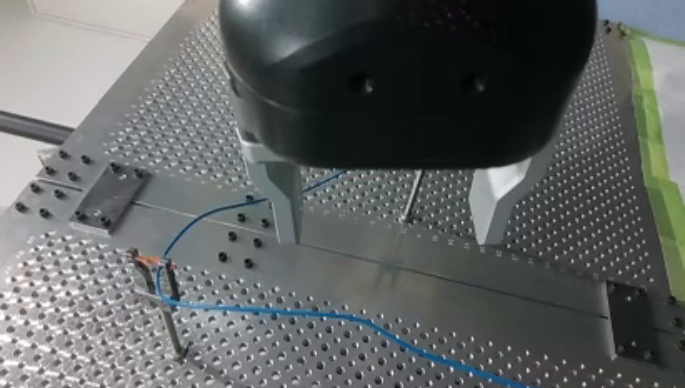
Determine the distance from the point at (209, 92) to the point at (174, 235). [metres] Approximately 0.264 m.
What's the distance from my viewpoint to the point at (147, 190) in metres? About 0.627 m.
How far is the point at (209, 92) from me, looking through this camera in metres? 0.762 m.
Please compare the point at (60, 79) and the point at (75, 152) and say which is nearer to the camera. The point at (75, 152) sits closer.
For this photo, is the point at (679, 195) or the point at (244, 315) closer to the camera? Looks like the point at (244, 315).
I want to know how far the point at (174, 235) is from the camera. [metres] 0.588 m.
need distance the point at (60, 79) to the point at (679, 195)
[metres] roughly 1.829 m
